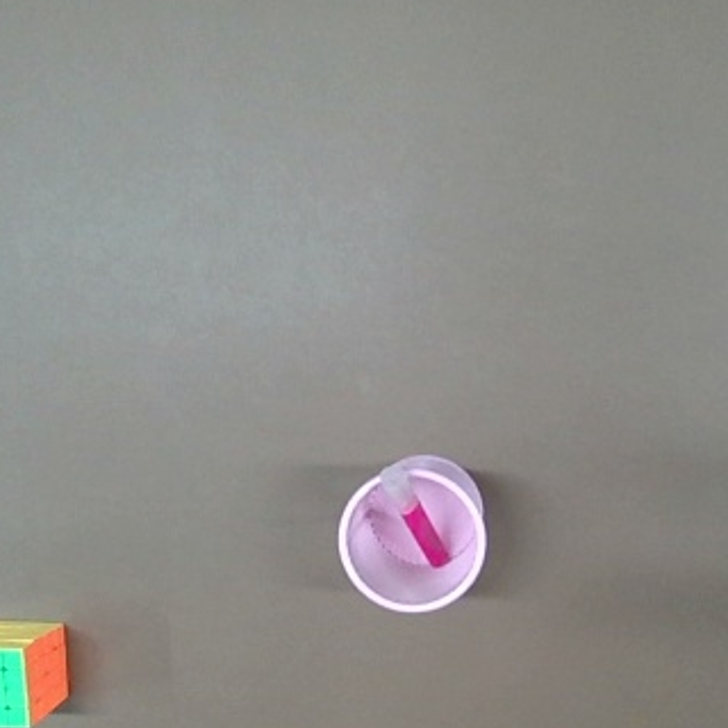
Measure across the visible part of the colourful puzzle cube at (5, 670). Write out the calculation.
Actual size ≈ 7.7 cm
Edge pixels: (5, 622), (5, 726)
Apparent size = 726 - 622 = 104 px
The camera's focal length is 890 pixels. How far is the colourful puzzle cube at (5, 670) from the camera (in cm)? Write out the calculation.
Depth = focal length × actual size / apparent size = 890 × 7.7 / 104 = 65.9 cm
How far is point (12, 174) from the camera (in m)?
0.61
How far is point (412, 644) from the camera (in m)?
0.65
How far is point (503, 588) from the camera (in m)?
0.64
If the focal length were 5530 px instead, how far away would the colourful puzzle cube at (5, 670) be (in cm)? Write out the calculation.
Depth = focal length × actual size / apparent size = 5530 × 7.7 / 104 = 409.4 cm
